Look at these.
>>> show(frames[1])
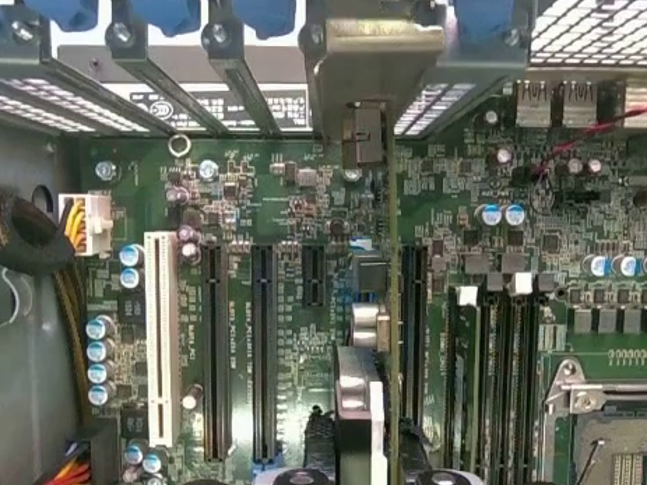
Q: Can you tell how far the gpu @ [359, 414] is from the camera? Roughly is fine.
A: Approximately 5 in.
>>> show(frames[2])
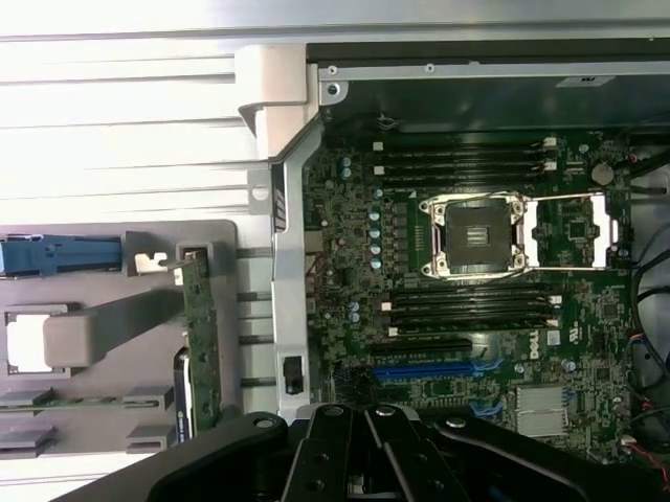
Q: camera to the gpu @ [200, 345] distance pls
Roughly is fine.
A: Approximately 12 in.
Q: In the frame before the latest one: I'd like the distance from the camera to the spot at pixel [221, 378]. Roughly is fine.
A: Approximately 9 in.
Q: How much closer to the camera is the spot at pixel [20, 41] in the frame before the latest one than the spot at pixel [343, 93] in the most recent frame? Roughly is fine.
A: 4 in.
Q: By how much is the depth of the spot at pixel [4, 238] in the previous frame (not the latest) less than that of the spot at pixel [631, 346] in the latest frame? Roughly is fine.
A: 8 in.
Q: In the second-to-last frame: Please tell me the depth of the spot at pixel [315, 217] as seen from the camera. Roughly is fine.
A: Approximately 9 in.
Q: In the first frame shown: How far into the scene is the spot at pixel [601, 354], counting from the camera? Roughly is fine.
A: Approximately 9 in.
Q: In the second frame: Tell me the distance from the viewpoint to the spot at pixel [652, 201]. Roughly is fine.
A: Approximately 15 in.
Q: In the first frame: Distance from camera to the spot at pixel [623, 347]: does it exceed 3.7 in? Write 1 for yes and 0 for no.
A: 1
